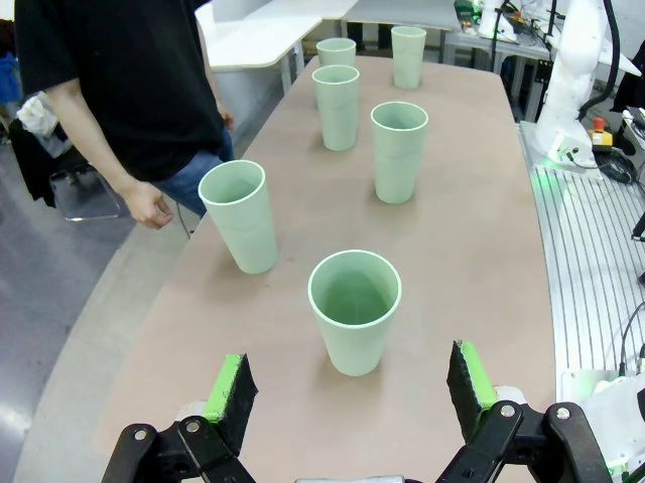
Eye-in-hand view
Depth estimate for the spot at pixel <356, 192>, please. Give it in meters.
0.661m

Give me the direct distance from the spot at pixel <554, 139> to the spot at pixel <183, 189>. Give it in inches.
39.6in

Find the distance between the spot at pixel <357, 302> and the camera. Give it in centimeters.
43.2cm

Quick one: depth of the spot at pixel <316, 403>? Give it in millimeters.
428mm

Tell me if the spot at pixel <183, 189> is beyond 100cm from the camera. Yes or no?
no

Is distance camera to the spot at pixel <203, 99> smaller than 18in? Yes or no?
no

